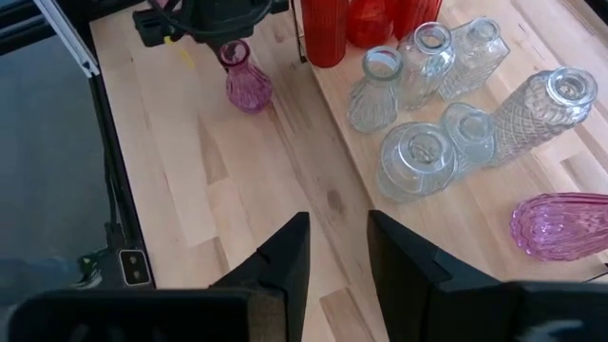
Two claims: the pink vase at (560, 219) is to the left of the red vase at (328, 58), or the pink vase at (560, 219) is to the right of the red vase at (328, 58), from the camera's view. Which direction appears in the true claim: right or left?
Answer:
right
A vertical partition drawn in the image halfway between the red vase at (328, 58) and the pink vase at (560, 219) splits the picture in two. Which part holds the red vase at (328, 58): right or left?
Answer:
left
